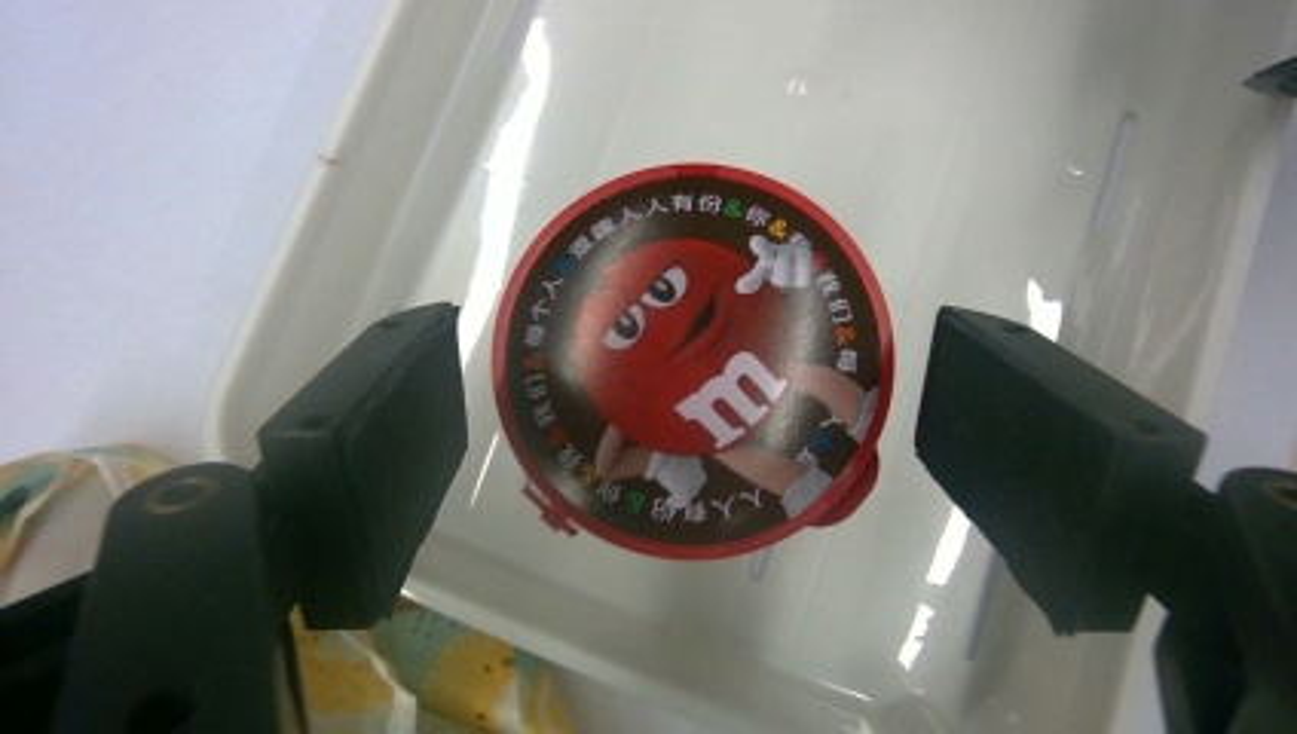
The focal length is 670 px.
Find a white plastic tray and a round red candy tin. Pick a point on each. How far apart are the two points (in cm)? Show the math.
White plastic tray: at (1029, 142), depth ≈ 18.3 cm
Round red candy tin: at (695, 331), depth ≈ 10.4 cm
Difference across the image ≈ 11.3 cm
Depth difference = 18.3 − 10.4 = 7.9 cm
Straight-line distance = √(difference across the image² + depth difference²) = √(11.3² + 7.9²) = 13.8 cm
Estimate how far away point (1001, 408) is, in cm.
8.4
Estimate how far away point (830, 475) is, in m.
0.101
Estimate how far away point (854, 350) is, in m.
0.103
